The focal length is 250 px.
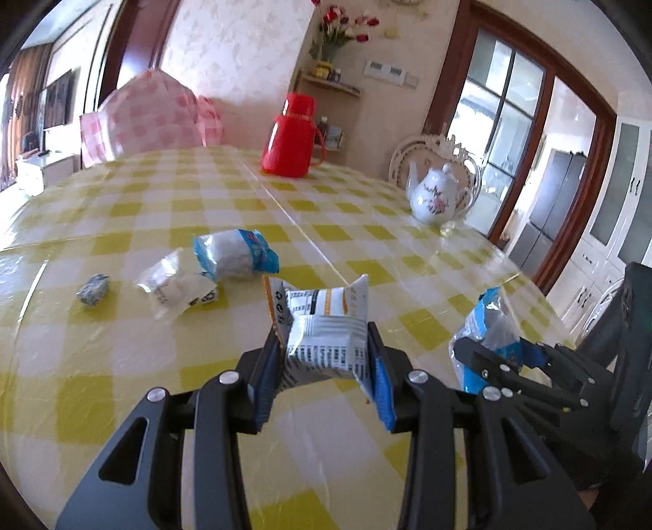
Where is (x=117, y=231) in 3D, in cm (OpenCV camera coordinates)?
(-28.9, -5.0, 25.8)

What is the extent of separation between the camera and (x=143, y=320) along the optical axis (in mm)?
175

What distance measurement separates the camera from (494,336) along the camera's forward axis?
0.142m

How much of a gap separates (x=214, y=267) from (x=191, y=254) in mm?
74

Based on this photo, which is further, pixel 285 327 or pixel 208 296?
pixel 208 296

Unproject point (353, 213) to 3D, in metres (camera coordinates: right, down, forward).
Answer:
(0.060, -0.119, 0.536)

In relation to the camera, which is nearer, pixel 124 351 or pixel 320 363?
pixel 320 363

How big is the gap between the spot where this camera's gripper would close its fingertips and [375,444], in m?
0.101

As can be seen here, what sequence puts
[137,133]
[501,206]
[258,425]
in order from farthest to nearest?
[501,206] → [137,133] → [258,425]

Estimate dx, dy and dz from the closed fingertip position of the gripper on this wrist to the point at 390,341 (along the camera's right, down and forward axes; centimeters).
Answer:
(6.6, 4.0, 11.2)

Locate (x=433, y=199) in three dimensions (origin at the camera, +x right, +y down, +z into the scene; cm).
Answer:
(27.6, -17.4, 58.6)

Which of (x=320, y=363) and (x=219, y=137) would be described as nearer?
(x=320, y=363)

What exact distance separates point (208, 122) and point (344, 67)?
0.845 metres

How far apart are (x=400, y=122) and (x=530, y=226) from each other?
6.821 feet

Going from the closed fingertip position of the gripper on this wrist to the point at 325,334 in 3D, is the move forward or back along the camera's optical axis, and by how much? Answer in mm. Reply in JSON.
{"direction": "back", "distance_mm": 35}

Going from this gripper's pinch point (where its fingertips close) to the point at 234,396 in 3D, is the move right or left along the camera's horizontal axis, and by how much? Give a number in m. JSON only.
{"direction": "left", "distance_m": 0.029}

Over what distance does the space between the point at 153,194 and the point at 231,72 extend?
1113 mm

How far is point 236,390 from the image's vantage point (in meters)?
0.071

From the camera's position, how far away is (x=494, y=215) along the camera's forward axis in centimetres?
157.7

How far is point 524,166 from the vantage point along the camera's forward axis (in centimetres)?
123.6

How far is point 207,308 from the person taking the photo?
0.212 meters

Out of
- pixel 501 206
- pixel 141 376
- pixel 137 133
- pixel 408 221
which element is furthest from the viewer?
pixel 501 206

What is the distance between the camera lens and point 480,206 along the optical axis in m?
1.626

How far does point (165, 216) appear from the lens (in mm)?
326

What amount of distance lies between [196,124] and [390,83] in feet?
3.646

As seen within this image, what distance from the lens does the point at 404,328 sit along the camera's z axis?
26.5 centimetres

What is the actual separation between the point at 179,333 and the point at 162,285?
44mm
